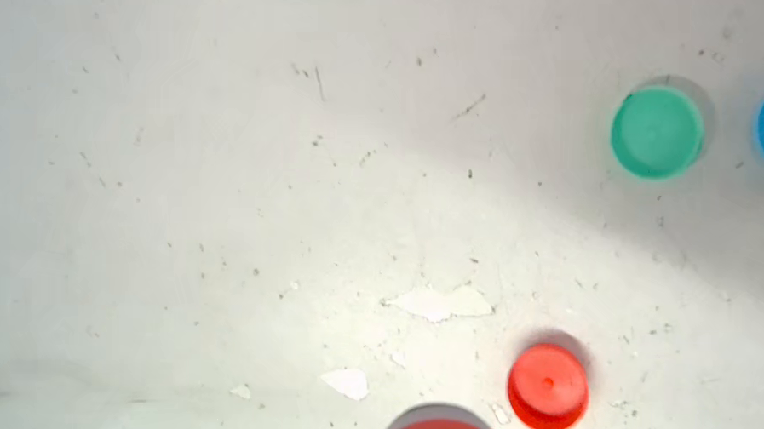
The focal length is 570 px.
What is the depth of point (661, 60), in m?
0.176
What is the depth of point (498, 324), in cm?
19.7
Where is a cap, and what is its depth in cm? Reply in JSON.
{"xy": [545, 377], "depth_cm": 19.2}
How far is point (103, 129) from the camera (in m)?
0.233
